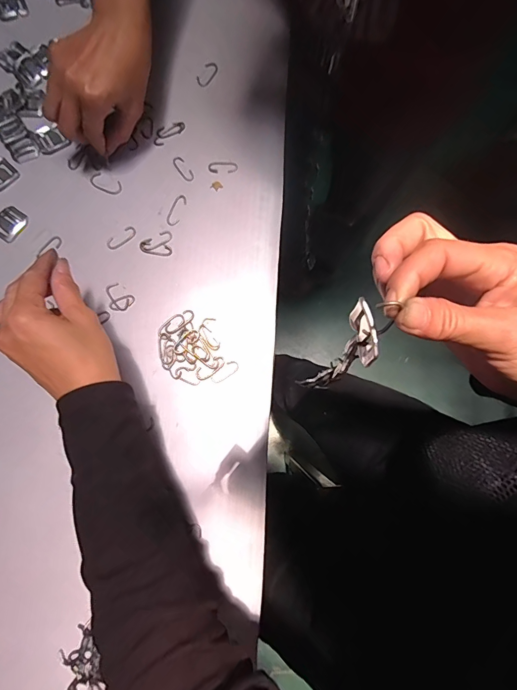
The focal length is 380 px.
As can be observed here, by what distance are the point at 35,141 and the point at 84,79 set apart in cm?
13.2

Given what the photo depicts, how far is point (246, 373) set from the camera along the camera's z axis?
37.3 cm

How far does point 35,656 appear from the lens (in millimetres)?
325

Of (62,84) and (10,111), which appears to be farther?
(10,111)

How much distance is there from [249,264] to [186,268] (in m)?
0.065

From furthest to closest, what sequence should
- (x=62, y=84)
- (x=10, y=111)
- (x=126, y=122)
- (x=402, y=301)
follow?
1. (x=10, y=111)
2. (x=126, y=122)
3. (x=62, y=84)
4. (x=402, y=301)

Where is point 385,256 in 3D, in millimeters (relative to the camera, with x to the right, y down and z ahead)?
(65, -45, 194)

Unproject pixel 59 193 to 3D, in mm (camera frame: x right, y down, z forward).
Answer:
(-215, -164, 409)

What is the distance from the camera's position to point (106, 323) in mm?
380

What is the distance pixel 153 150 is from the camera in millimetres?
419

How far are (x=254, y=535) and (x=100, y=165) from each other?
1.353 ft

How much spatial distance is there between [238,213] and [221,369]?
0.548 ft

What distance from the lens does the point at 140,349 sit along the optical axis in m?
0.376

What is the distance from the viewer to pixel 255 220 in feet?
1.317

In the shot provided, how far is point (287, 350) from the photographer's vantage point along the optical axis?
117.8 cm

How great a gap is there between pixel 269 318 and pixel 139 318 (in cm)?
13.2

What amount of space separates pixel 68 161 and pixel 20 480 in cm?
33.4

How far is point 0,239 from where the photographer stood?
1.301 feet

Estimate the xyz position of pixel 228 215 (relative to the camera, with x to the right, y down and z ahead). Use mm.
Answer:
(-32, -138, 403)

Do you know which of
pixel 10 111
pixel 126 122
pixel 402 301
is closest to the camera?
pixel 402 301

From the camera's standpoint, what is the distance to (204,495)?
0.347m

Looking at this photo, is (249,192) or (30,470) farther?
(249,192)
